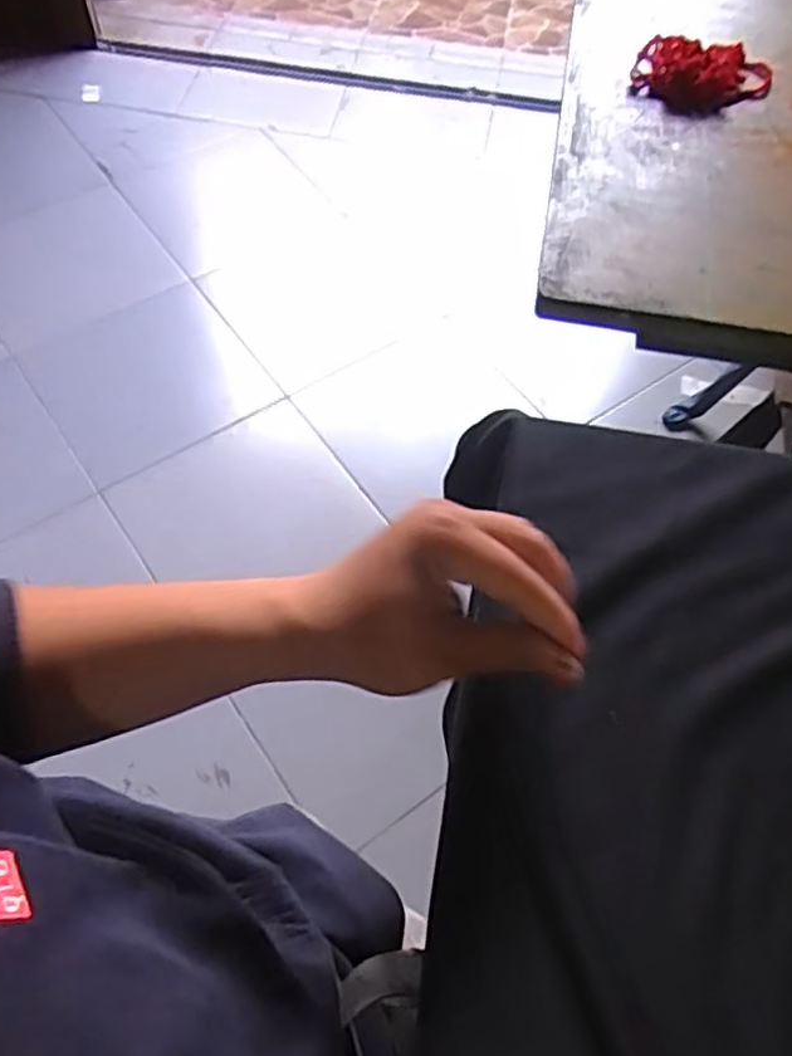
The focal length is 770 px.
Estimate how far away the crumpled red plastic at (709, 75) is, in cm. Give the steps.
Edges: (630, 70), (771, 89)
Physical size ≈ 9.9 cm
Size in pixels = sqrt((771 - 630)^2 + (89 - 70)^2) = 142 px
Distance = focal length * physical size / size in pixels = 770 * 9.9 / 142 = 53.7 cm
